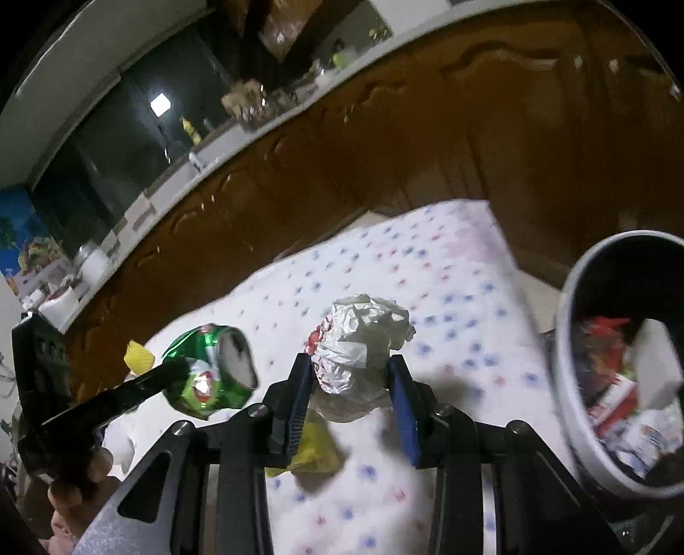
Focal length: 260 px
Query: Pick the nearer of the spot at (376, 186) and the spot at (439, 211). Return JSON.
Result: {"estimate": "spot at (439, 211)"}
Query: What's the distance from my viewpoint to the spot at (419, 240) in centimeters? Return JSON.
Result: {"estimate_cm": 29.0}
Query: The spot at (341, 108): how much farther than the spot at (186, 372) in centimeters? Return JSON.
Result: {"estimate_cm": 73.3}
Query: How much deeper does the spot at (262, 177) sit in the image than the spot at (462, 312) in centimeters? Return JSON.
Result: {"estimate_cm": 104.5}
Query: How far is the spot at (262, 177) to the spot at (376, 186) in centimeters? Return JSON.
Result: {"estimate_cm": 59.7}
